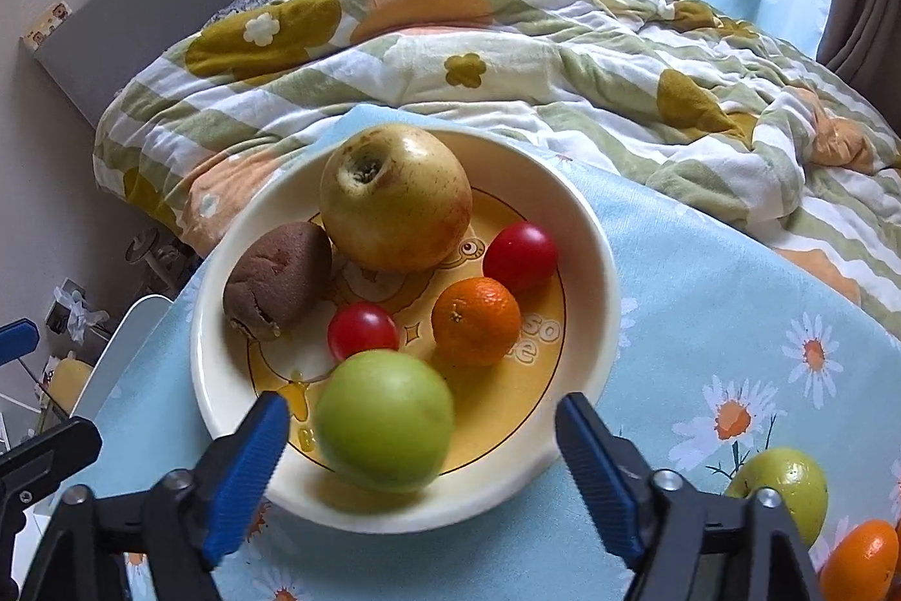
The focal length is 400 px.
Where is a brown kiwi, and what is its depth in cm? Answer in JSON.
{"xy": [280, 277], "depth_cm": 17.4}
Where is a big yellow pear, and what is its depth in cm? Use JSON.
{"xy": [396, 196], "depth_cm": 15.4}
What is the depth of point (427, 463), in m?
0.12
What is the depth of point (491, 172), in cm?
20.0
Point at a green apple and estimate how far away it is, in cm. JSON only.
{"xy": [386, 422], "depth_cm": 11.5}
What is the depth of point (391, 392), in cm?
12.0
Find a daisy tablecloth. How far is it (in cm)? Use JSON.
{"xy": [740, 306], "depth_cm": 15.9}
